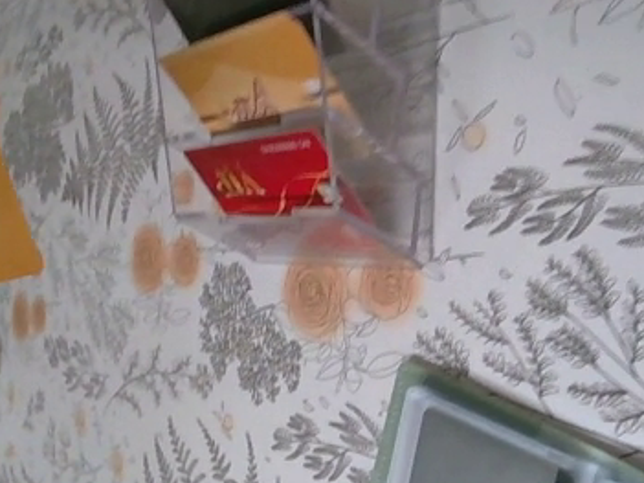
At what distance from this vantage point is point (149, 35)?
42.2 cm

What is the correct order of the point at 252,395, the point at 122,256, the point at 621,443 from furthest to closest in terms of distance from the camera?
the point at 122,256 → the point at 252,395 → the point at 621,443

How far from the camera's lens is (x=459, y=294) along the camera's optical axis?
253mm

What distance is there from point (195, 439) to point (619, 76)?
0.882 feet

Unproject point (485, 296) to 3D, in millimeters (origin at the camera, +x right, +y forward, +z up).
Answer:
(55, 244, -19)

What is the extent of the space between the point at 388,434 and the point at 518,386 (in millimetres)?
56

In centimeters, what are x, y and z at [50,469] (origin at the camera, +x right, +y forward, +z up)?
(-19.9, 51.4, -16.7)

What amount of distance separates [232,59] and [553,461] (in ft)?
0.57

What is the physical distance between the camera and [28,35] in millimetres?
579

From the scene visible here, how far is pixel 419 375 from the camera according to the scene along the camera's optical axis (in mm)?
259

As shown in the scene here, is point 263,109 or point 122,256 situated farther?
point 122,256

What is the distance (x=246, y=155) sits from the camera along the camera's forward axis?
27.8 centimetres

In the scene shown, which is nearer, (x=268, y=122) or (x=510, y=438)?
(x=510, y=438)

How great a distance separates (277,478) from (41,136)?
0.36 m

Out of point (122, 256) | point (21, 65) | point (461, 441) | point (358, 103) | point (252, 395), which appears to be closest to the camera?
point (461, 441)

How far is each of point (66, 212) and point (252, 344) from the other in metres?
0.24

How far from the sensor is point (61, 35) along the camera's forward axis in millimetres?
528

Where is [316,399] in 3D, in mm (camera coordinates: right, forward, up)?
(-3, 304, -67)

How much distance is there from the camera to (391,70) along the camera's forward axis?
256 millimetres

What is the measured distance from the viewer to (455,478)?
238mm

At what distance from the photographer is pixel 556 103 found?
22.8 cm

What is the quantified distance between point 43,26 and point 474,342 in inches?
18.22

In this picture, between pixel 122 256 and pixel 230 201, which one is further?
pixel 122 256
